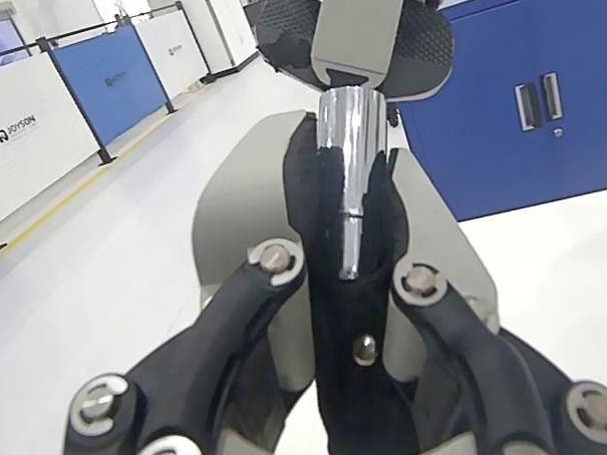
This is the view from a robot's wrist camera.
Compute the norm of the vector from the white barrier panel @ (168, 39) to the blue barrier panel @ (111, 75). 121.6 centimeters
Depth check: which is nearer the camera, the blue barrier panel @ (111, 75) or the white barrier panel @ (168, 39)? The blue barrier panel
